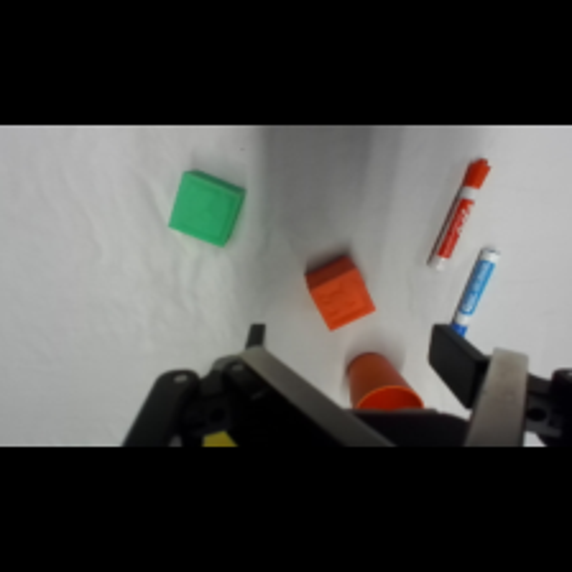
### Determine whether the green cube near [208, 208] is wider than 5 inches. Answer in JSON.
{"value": false}

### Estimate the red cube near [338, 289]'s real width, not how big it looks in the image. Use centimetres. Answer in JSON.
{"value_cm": 5.7}

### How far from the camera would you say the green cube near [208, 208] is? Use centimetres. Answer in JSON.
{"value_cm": 29.7}

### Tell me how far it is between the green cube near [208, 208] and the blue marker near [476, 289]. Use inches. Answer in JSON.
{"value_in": 12.9}

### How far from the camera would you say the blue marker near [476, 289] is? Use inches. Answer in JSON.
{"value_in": 14.9}

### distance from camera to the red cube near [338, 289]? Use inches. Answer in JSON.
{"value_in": 13.1}

